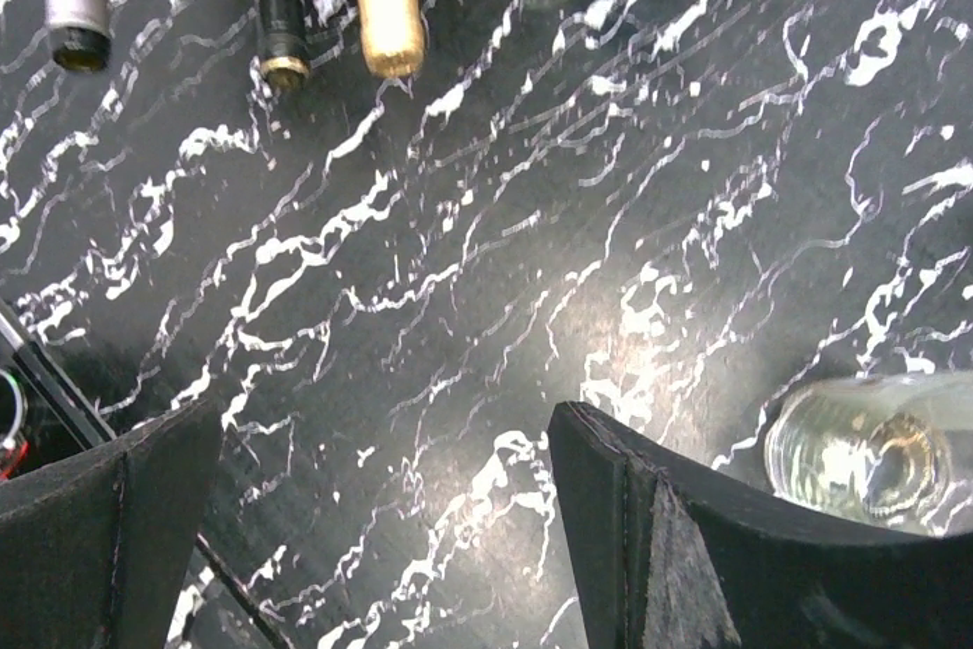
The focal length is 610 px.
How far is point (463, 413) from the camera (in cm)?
39.5
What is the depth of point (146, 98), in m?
0.47
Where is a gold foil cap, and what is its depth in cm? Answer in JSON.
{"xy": [385, 38], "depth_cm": 27.8}
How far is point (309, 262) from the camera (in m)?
0.43
